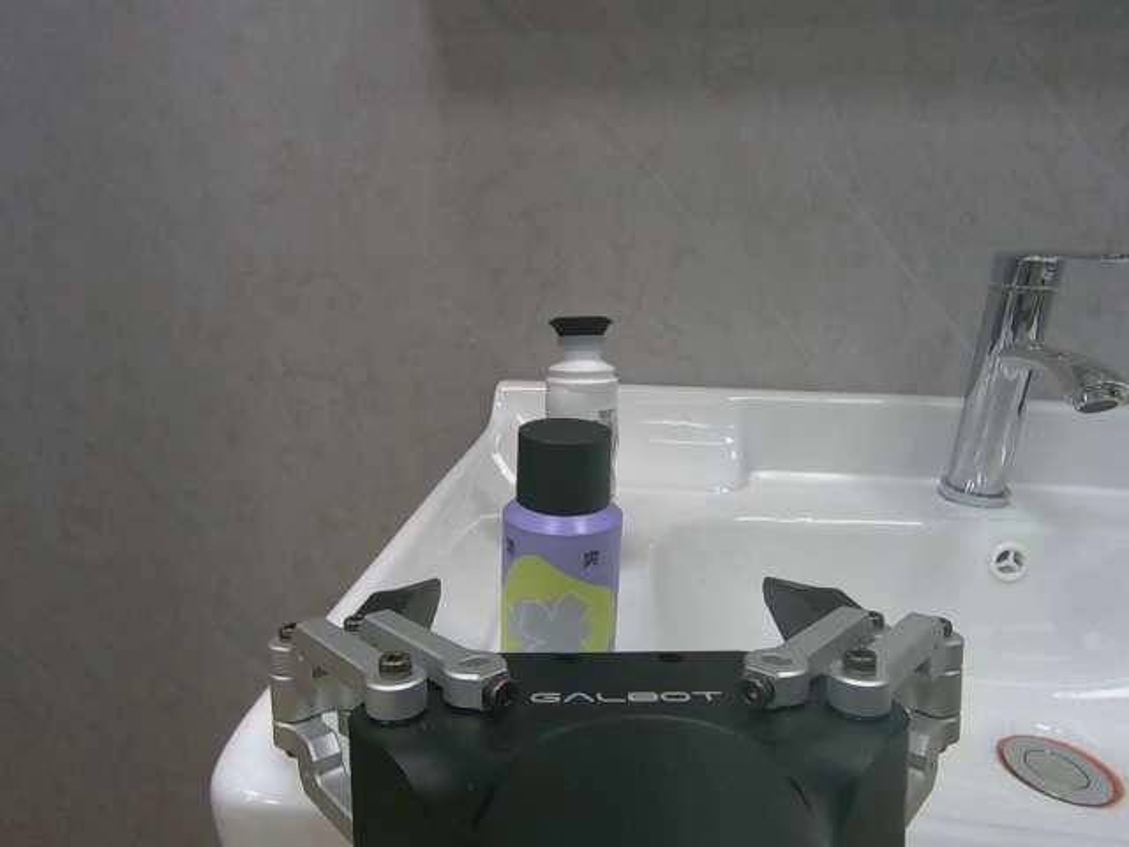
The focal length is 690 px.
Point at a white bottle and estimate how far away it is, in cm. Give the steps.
Position in the image: (581, 380)
Endpoints: (545, 382), (618, 382)
Span in the image = 618 - 545 = 73 px
Physical span ≈ 3.9 cm
Distance from the camera = focal length * physical span / span in the image = 690 * 3.9 / 73 = 36.9 cm
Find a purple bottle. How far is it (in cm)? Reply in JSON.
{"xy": [561, 537], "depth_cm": 22.6}
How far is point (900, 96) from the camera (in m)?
0.53
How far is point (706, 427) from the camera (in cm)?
56.4
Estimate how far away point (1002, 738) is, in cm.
45.4
